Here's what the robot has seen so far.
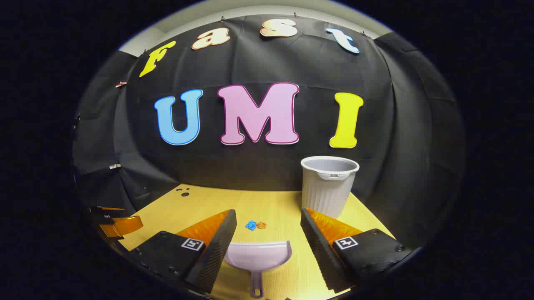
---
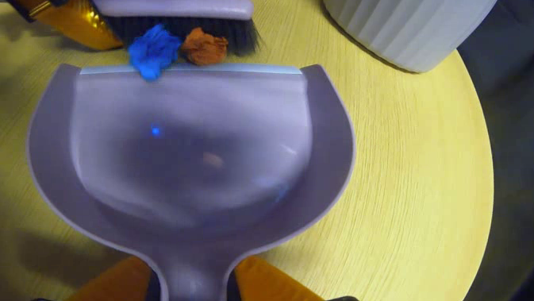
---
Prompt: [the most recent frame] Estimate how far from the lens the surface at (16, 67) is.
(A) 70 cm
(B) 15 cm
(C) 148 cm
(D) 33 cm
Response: B

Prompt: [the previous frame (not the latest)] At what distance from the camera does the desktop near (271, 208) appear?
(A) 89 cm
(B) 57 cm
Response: B

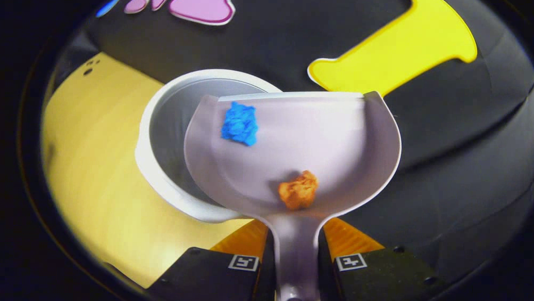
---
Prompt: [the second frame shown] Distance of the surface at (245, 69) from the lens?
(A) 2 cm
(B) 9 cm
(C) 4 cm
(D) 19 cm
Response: D

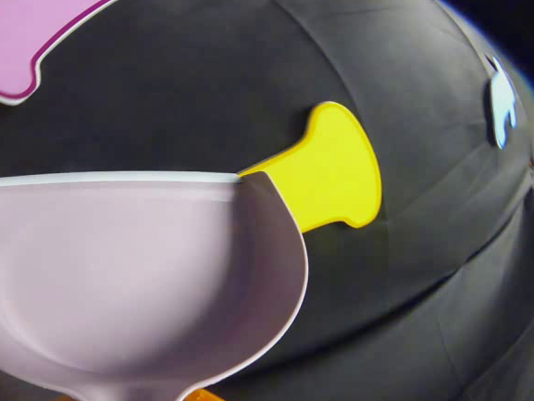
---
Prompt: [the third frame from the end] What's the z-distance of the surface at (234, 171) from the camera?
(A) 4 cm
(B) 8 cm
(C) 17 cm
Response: C

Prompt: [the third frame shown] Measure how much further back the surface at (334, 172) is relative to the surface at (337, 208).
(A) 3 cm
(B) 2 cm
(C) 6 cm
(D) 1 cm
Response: A

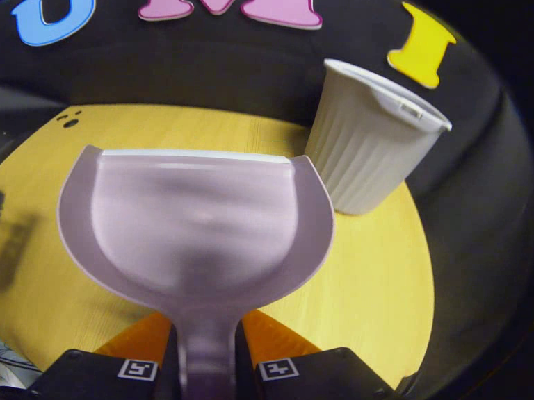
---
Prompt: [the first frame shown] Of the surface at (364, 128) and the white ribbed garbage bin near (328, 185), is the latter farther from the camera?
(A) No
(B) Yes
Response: A

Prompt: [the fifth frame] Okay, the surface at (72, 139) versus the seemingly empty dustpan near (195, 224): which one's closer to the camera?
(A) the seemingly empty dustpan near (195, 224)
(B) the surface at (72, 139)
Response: A

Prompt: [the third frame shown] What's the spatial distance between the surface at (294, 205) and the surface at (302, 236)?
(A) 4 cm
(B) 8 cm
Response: A

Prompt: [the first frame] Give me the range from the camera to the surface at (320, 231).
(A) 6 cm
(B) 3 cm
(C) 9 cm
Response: C

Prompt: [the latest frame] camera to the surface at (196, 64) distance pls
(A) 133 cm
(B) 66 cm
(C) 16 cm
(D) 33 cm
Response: D

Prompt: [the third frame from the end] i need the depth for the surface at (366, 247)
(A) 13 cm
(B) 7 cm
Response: B

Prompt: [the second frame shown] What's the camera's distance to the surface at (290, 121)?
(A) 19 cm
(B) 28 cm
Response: A

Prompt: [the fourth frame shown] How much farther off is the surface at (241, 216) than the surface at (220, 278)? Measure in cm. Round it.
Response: 3 cm

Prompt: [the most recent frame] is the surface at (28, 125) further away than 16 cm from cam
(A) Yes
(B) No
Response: A

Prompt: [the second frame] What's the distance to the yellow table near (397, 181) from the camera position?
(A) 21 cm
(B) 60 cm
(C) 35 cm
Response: A

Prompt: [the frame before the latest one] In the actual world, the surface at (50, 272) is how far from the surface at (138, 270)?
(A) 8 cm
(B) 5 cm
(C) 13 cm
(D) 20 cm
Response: B

